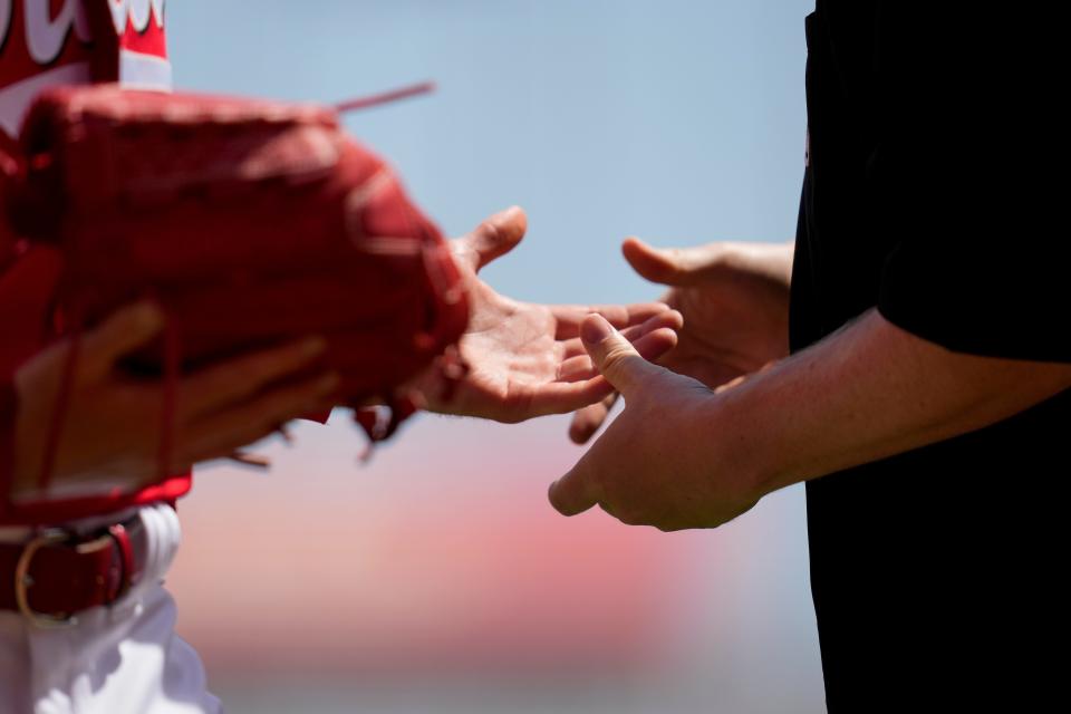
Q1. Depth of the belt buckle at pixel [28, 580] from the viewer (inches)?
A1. 43 inches

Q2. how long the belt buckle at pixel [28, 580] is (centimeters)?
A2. 6 centimeters

